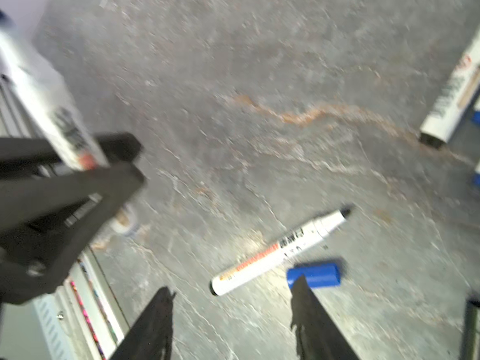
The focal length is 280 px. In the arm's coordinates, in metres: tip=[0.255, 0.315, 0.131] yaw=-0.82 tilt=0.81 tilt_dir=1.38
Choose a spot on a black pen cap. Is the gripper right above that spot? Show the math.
Black pen cap: pixel (478, 337)
Where the gripper would land: (320, 244)
Error right in the image ~ 0.080 m
Error up in the image ~ -0.035 m
Image right, in the arm's axes = (cos(yaw), sin(yaw)) = (cos(-0.82), sin(-0.82)) = (0.682, -0.731)
Image up, in the arm's axes = (-sin(yaw), cos(yaw)) = (0.731, 0.682)
Move = error right * image right + error up * image up = 0.080 * (0.682, -0.731) + (-0.035) * (0.731, 0.682) = (0.029, -0.082) m
Goal = tip + move = (0.255, 0.315) + (0.029, -0.082) = (0.284, 0.233) m
Length of the move = sqrt(0.029**2 + (-0.082)**2) = 0.087 m
Lined up (within 0.02 m)? 0.087 >= 0.02, so no
